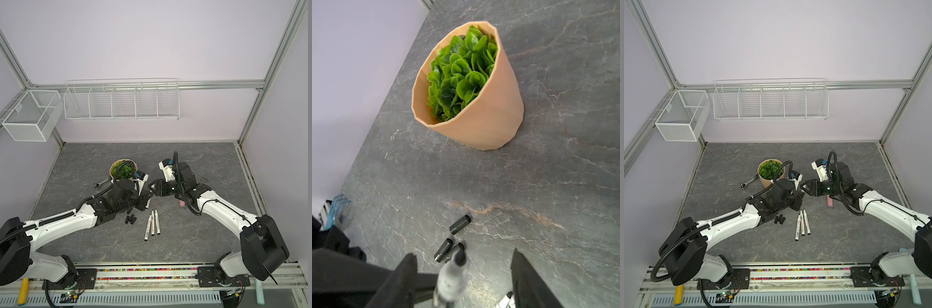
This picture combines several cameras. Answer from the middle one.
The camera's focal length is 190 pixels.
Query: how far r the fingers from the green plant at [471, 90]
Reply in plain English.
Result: From the end effector fingertips to the green plant at [471, 90] it is 17.3 centimetres.
